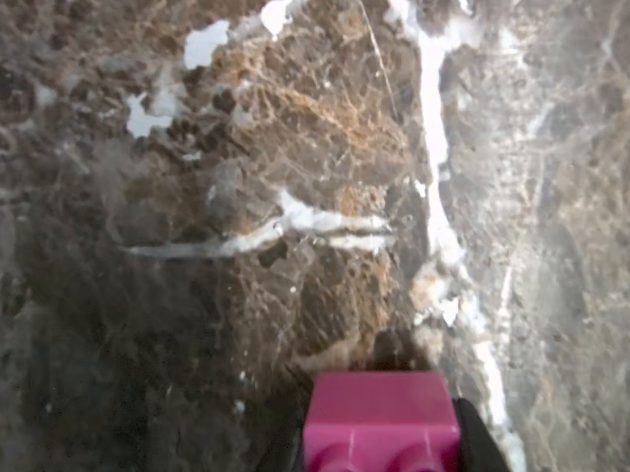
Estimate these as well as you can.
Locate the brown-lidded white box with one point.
I don't see any brown-lidded white box in this image.
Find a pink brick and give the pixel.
[382, 454]
